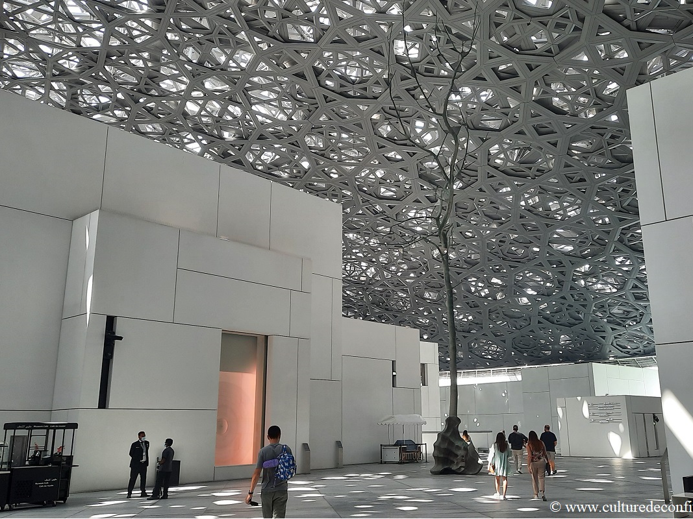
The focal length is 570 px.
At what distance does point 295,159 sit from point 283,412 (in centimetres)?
1686

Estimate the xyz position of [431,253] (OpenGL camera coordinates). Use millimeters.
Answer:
(5861, 425, -39165)

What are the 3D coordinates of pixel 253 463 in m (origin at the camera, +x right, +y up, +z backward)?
(-2.67, -5.88, -16.51)

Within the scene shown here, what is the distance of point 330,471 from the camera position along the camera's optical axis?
18.8 metres

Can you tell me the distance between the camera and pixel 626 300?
39.8 m

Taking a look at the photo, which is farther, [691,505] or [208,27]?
[208,27]

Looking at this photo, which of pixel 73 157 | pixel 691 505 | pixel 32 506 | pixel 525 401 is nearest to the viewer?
pixel 691 505

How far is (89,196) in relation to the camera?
1559 cm

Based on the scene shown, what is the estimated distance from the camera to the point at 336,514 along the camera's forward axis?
28.6ft

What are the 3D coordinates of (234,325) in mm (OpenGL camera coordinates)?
(-3217, -1920, -16541)

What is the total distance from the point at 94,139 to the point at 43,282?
13.7 ft

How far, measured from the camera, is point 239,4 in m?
21.5

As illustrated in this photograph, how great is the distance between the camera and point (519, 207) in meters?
32.9

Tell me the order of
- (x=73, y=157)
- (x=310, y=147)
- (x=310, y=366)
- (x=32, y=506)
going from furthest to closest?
1. (x=310, y=147)
2. (x=310, y=366)
3. (x=73, y=157)
4. (x=32, y=506)

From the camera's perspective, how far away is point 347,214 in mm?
36006

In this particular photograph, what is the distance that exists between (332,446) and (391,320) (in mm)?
30625

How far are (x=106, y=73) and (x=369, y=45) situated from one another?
11593 millimetres

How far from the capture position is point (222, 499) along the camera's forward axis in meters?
11.1

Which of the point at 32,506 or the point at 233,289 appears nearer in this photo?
the point at 32,506

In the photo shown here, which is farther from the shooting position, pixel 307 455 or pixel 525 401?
pixel 525 401

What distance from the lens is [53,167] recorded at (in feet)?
49.2

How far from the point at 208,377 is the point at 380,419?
9966 millimetres

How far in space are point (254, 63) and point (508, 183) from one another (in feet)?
49.1
